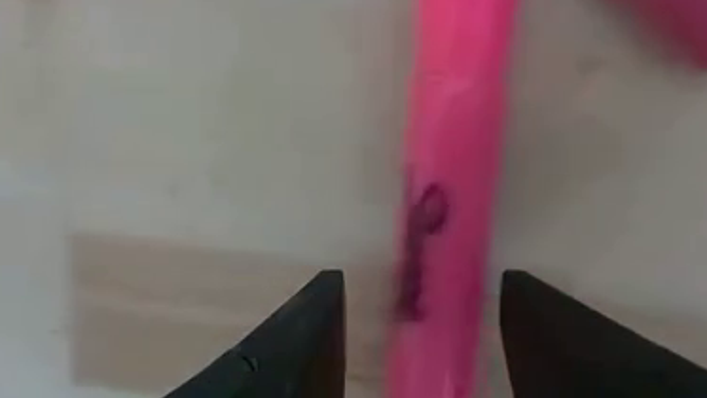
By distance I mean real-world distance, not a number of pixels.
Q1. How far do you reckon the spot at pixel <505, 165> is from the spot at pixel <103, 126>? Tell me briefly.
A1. Best guess: 3.1 inches.

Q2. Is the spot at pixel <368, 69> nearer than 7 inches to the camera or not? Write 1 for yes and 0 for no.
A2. 1

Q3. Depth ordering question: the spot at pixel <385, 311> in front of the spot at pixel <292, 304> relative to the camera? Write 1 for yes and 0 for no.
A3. 0

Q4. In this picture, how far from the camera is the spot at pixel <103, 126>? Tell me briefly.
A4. Maybe 4.8 inches.

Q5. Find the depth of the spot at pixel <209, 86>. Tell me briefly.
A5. Close to 4.6 inches.

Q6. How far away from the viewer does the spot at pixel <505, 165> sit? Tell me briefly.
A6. Looks like 4.4 inches.

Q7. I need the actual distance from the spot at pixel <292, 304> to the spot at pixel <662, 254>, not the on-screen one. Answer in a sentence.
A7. It comes to 2.7 inches.

